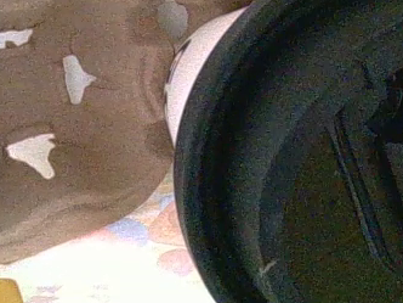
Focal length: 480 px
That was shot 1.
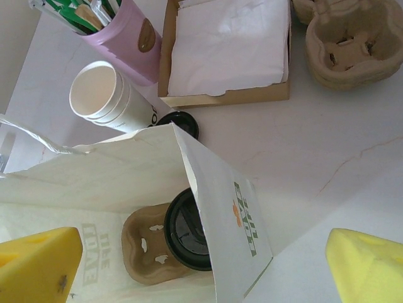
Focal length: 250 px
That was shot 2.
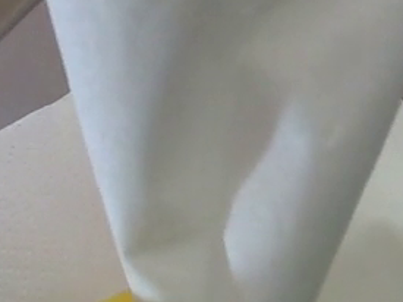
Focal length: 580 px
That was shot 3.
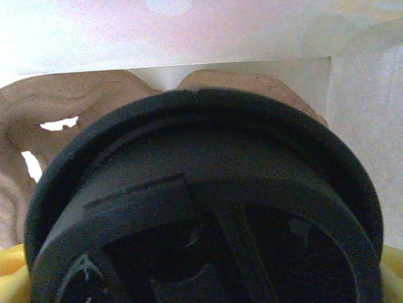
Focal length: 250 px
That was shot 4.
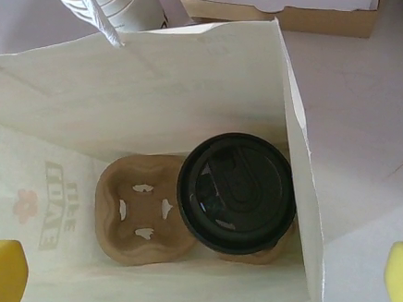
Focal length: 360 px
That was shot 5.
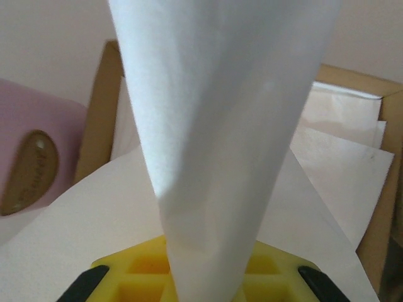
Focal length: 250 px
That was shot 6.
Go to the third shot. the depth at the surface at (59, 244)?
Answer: 5 inches
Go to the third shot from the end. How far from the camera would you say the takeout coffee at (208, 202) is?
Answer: 2 inches
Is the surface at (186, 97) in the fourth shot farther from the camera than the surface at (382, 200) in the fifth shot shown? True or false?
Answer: false
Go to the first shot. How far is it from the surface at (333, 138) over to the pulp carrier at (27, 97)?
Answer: 7 inches
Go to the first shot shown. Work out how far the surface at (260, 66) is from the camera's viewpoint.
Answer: 3 inches
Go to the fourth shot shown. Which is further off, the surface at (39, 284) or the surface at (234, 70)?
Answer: the surface at (234, 70)
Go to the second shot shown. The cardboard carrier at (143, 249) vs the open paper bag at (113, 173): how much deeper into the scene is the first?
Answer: 6 inches
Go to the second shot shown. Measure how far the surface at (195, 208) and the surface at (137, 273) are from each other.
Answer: 6 inches
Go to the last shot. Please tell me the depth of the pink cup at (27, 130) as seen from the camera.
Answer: 6 inches
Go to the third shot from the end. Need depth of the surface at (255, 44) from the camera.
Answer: 6 inches
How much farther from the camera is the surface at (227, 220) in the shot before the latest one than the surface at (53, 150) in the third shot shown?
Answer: 5 inches
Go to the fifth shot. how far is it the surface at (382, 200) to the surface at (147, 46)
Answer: 12 inches
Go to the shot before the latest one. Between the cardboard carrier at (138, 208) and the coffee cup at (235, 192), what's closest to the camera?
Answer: the coffee cup
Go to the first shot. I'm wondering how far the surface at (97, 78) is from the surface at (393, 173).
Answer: 6 inches
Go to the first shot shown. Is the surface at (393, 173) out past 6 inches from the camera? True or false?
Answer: false
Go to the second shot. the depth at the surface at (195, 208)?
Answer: 10 inches
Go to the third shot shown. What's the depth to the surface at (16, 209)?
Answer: 4 inches
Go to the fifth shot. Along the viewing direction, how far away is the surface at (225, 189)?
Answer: 10 inches
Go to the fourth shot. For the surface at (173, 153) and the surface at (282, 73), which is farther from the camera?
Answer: the surface at (282, 73)
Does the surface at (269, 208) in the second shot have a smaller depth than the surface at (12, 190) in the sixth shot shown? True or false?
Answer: false
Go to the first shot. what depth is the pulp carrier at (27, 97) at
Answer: 8 inches
